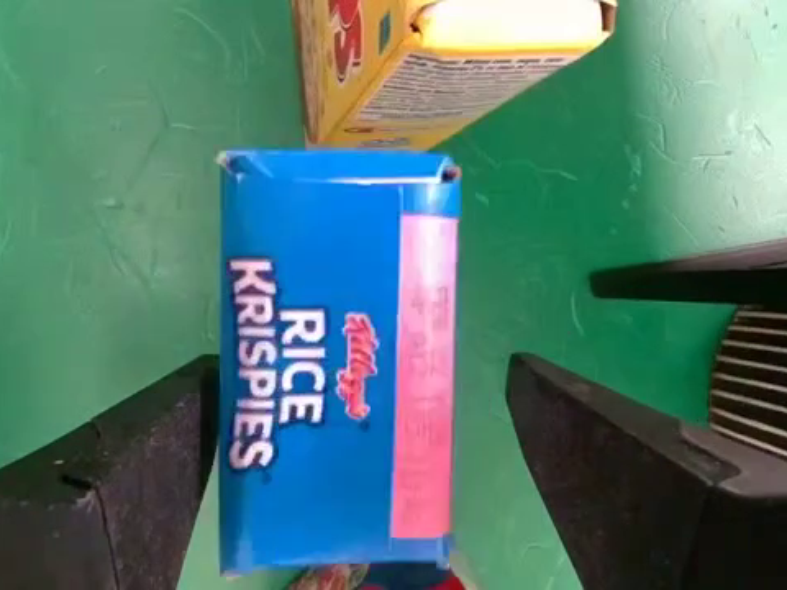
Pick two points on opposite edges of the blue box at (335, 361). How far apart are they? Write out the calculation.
True size ~ 4.0 cm
Edges: (222, 362), (454, 361)
Size in pixels = sqrt((454 - 222)**2 + (362 - 361)**2) = 232 px
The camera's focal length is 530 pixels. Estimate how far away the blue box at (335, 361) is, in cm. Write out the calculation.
Depth = focal length * true size / size in pixels = 530 * 4.0 / 232 = 9.1 cm
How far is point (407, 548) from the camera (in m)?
0.095
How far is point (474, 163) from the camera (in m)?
0.222
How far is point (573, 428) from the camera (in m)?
0.083
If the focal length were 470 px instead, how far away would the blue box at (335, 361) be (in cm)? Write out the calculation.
Depth = focal length * true size / size in pixels = 470 * 4.0 / 232 = 8.1 cm
